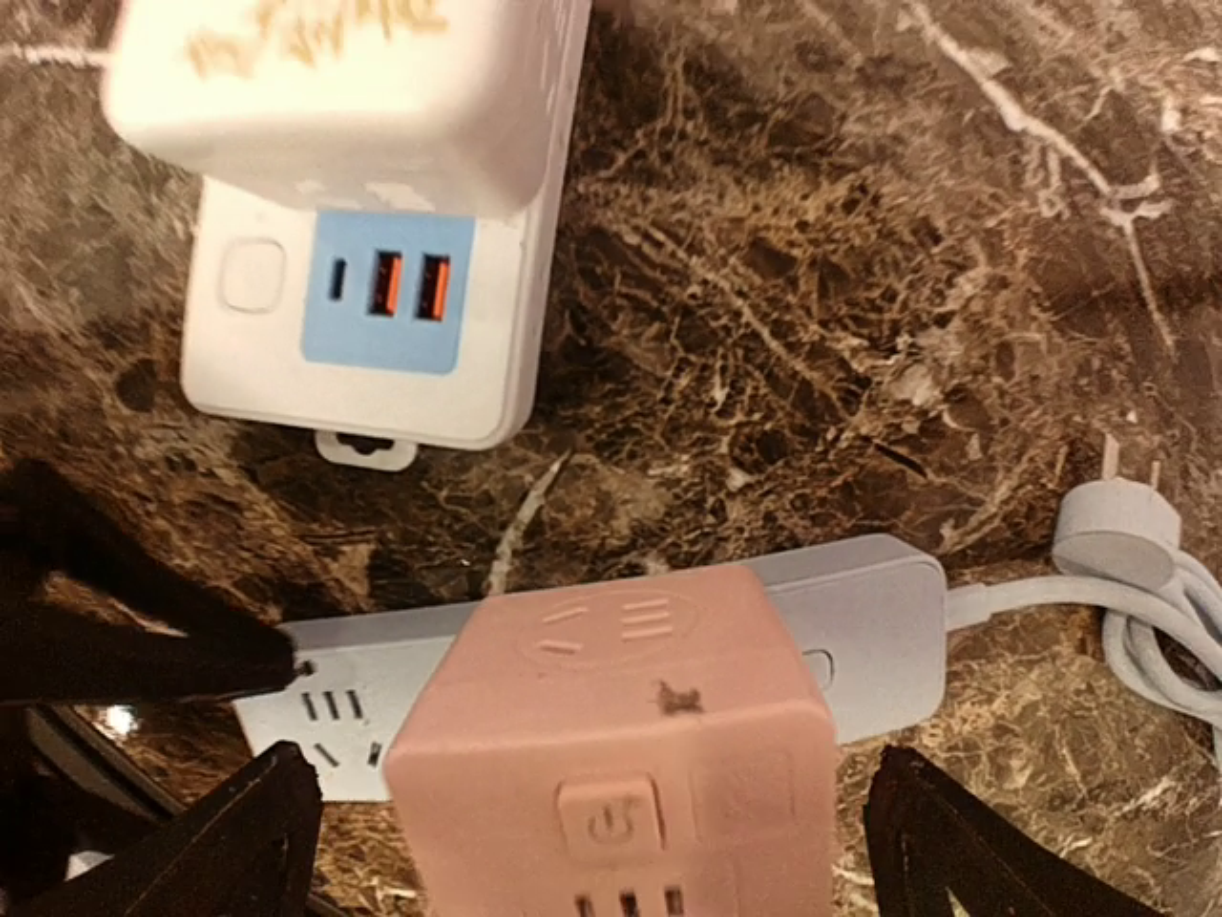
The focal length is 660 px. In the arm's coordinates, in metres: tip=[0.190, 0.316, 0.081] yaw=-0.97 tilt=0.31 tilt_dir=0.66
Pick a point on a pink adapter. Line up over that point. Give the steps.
Pink adapter: at (613, 749)
Spot straight below the gripper: (595, 792)
Gap right in the picture ≈ 0.003 m
Gap up in the picture ≈ 0.020 m
Picture right, in the arm's axes = (cos(yaw), sin(yaw)) = (cos(-0.97), sin(-0.97)) = (0.565, -0.825)
Picture up, in the arm's axes = (-sin(yaw), cos(yaw)) = (0.825, 0.565)
Move = gap right × picture right + gap up × picture up = 0.003 × (0.565, -0.825) + 0.020 × (0.825, 0.565) = (0.018, 0.009) m
Goal = tip + move = (0.190, 0.316) + (0.018, 0.009) = (0.208, 0.325) m
Length of the move = √(0.018² + 0.009²) = 0.02012 m
Lined up before moving (within 0.02 m)? 0.02012 ≥ 0.02, so no
